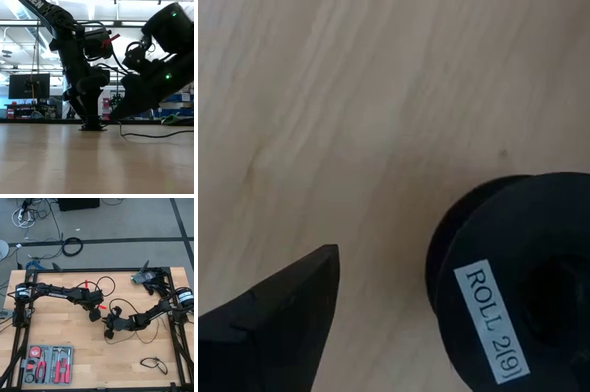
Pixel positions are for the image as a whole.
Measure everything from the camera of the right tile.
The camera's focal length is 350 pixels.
Question: Looking at the image, is the black spool at column 552, row 288 situated on the gripper's left or right?
Answer: right

